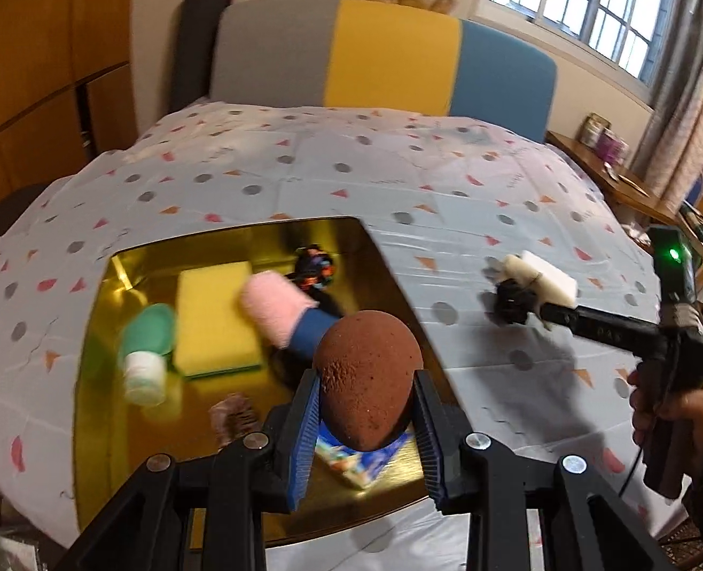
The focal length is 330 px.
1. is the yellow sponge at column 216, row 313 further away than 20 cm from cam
Yes.
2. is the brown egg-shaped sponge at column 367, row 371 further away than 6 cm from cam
Yes.
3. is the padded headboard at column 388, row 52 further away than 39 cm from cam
Yes.
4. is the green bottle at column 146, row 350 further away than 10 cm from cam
Yes.
